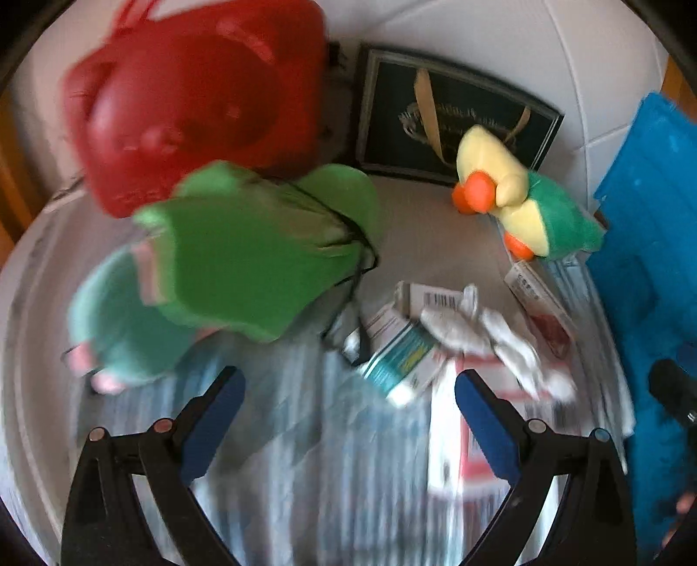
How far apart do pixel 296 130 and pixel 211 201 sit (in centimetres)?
13.8

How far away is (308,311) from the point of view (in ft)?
0.67

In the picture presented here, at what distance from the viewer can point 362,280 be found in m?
0.23

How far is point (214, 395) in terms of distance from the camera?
0.08 m

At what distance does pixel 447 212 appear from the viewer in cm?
29.4

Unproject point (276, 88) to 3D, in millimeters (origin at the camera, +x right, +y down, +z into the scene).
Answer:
(-62, -180, 177)

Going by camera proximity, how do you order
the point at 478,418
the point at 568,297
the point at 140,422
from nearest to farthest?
the point at 478,418
the point at 140,422
the point at 568,297

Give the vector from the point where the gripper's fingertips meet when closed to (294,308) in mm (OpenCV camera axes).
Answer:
(-33, -26, 38)

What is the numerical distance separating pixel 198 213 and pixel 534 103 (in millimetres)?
368

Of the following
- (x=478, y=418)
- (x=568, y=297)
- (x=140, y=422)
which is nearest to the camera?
(x=478, y=418)

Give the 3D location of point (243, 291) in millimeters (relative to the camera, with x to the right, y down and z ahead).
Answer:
(-56, -1, 138)

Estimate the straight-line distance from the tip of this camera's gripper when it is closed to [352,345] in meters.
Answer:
0.04

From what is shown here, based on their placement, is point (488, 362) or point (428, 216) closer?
point (488, 362)

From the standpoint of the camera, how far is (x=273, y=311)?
6.23 inches

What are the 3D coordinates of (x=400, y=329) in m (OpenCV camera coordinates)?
(0.034, 0.023, 0.169)

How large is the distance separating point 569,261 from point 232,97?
41.1cm

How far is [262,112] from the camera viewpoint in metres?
0.19

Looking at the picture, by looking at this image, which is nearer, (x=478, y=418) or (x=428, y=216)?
(x=478, y=418)

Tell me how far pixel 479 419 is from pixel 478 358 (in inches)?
2.99

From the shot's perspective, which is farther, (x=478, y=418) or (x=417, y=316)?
(x=417, y=316)

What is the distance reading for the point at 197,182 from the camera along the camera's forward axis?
0.553 feet

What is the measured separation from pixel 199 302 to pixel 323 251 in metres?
0.08

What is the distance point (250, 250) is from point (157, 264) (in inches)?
2.04

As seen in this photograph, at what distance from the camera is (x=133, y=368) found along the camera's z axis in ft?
0.40

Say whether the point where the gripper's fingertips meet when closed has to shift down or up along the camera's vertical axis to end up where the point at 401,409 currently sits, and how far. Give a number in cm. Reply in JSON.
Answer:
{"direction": "down", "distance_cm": 4.5}

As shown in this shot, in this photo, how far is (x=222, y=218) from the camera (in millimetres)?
132

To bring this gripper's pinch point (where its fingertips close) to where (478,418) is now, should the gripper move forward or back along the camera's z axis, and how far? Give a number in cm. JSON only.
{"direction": "back", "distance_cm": 4.8}
